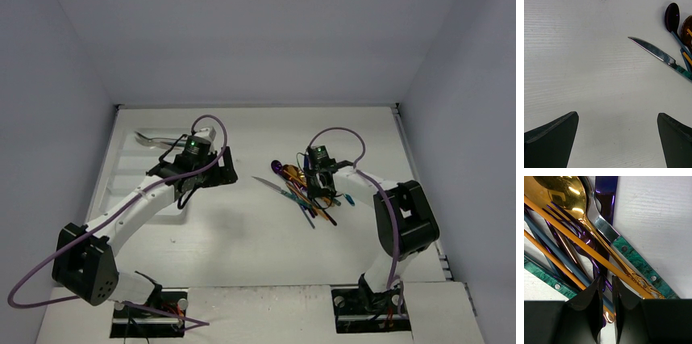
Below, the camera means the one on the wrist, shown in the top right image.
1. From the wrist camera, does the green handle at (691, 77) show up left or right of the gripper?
right
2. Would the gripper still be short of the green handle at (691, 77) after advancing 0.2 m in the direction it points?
nope
